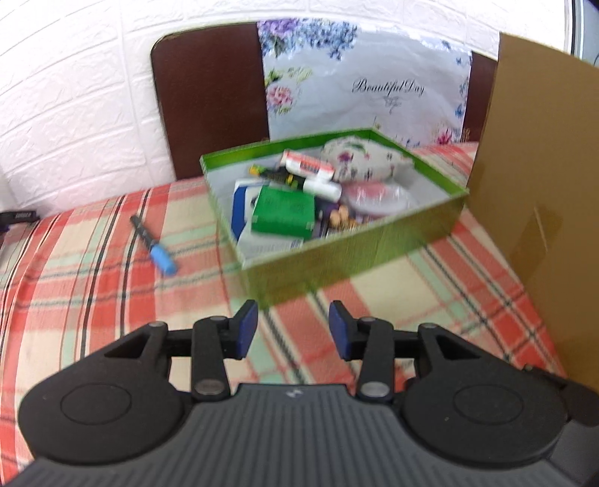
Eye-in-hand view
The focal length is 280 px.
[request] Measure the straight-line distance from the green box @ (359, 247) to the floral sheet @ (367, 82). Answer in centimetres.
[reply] Approximately 32.2 centimetres
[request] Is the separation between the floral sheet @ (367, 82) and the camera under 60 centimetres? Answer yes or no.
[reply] Yes
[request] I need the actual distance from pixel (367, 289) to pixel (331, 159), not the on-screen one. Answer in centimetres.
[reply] Approximately 15.3 centimetres
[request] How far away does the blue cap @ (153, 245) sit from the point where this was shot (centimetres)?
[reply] Approximately 28.1 centimetres
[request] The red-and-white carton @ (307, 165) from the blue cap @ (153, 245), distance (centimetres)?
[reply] Approximately 18.8 centimetres
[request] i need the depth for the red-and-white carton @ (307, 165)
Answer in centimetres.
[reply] Approximately 28.7 centimetres
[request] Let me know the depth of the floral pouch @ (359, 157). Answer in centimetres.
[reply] Approximately 28.8 centimetres
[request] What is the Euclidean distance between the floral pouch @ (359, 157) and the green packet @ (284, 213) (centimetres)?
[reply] Approximately 10.7 centimetres
